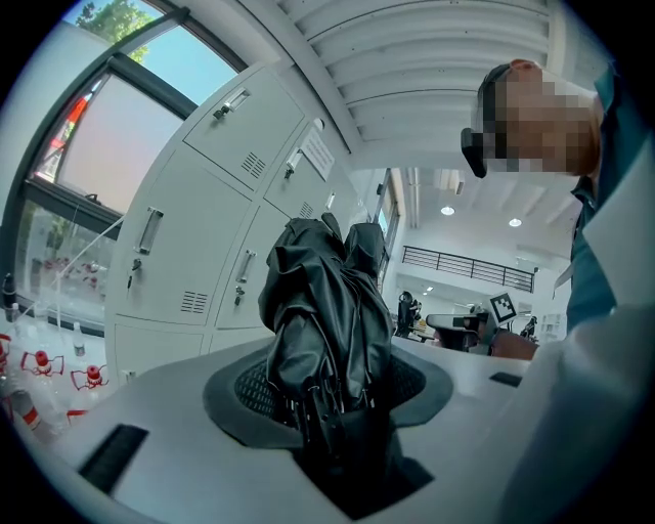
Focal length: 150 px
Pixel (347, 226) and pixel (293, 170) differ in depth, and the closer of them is pixel (293, 170).
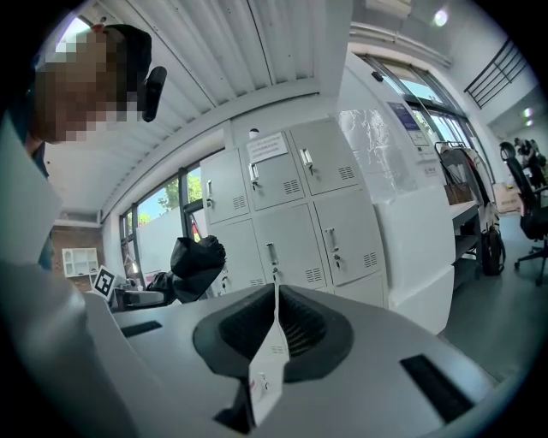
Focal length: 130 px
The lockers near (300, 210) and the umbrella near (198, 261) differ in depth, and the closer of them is the umbrella.
